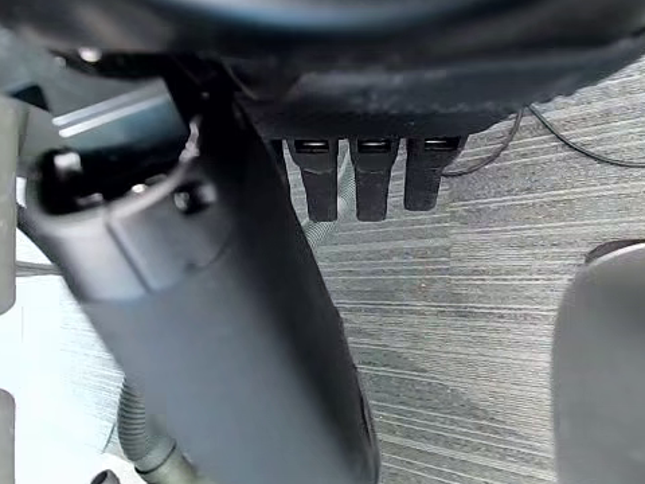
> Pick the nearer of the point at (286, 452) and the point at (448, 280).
The point at (286, 452).
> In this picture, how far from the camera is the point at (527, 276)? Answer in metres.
0.576 meters.
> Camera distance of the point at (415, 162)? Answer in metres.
0.139 meters.
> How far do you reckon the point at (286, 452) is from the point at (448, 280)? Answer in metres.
0.624 meters.
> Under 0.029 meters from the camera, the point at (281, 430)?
No.
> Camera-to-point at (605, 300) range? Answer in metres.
0.103 meters.
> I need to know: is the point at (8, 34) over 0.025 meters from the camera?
Yes.
